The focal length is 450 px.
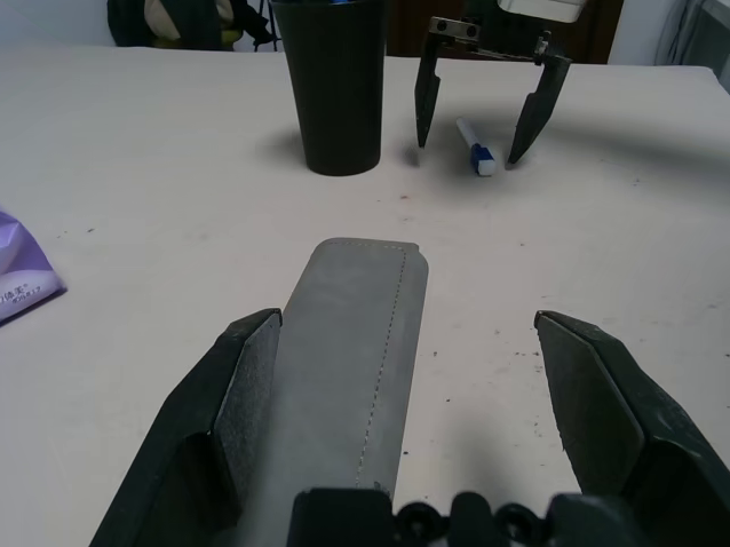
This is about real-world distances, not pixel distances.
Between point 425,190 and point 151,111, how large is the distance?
0.35 metres

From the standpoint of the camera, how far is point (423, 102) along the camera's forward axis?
0.34 metres

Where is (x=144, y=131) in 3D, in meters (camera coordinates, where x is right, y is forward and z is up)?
(-0.220, 0.447, 0.143)

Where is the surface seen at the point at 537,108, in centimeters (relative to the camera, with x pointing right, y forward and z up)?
(12.3, 31.9, 11.8)

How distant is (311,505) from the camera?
6.0cm

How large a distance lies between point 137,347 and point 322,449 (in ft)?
0.38

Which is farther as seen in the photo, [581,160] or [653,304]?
[581,160]

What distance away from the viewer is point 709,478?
0.07 m

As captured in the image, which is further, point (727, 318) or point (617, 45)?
point (617, 45)

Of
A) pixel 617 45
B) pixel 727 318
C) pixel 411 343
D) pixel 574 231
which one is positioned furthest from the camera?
pixel 617 45

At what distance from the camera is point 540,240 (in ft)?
0.89

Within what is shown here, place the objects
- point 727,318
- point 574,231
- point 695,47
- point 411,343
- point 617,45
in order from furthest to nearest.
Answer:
point 617,45 > point 695,47 > point 574,231 > point 727,318 > point 411,343

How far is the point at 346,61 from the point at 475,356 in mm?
214

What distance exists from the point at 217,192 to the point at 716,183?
0.37 metres

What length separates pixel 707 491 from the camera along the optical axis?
67mm

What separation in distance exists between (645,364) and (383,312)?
0.380 feet

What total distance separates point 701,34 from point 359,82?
164.7 centimetres

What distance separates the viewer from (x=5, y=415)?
0.18 m

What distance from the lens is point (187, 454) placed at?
7.1 cm

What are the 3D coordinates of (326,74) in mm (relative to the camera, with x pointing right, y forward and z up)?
(-26, 308, 137)

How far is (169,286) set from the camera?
243mm

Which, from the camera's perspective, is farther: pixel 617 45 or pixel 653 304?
pixel 617 45

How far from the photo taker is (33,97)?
56.6 cm
